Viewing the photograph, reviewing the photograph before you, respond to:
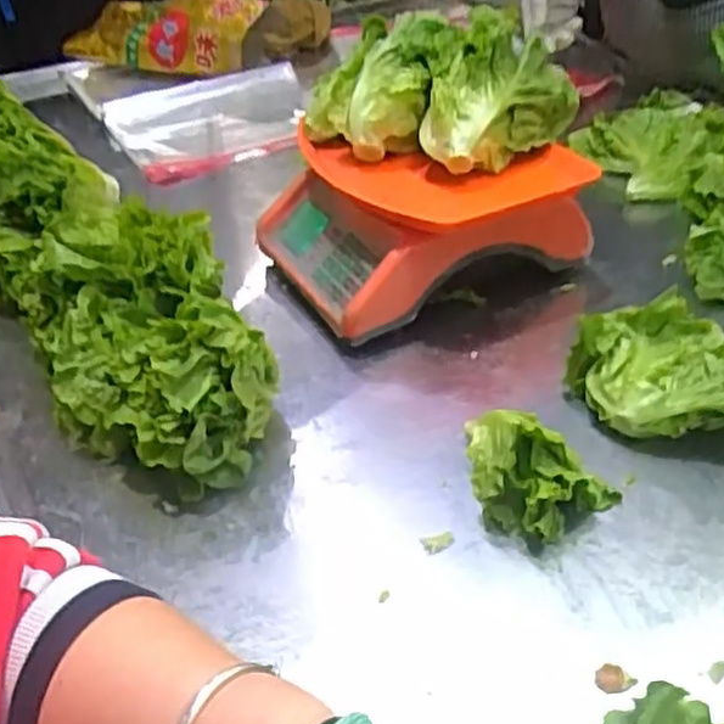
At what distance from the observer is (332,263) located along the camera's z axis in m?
0.891

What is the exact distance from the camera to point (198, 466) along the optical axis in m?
0.660

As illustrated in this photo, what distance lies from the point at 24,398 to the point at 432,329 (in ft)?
1.334

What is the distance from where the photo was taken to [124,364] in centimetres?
70.6

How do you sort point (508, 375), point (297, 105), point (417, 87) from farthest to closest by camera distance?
point (297, 105) → point (417, 87) → point (508, 375)

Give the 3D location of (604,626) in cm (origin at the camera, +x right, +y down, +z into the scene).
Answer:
(17.2, 18.8, 54.8)

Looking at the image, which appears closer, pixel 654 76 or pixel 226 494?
pixel 226 494

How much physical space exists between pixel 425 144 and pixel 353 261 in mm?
133

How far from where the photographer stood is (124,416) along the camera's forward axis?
0.688 m

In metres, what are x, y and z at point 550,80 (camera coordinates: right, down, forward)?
(0.199, -0.284, 0.902)

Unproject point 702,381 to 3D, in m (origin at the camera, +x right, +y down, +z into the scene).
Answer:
(0.289, 0.018, 0.681)

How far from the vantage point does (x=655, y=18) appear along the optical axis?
47.83 inches

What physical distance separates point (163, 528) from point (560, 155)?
554mm

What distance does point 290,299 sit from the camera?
93.6 cm

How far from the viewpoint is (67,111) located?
1.461 meters

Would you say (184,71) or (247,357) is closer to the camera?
(247,357)

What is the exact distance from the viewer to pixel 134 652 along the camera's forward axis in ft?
0.972

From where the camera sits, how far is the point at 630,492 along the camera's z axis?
0.649 m

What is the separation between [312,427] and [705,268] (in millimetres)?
435

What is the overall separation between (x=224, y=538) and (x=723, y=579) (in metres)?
0.385

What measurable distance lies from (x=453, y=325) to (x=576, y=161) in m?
0.204

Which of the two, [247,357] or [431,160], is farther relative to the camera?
[431,160]

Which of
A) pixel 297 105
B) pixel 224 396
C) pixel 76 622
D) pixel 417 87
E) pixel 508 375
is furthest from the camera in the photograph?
pixel 297 105
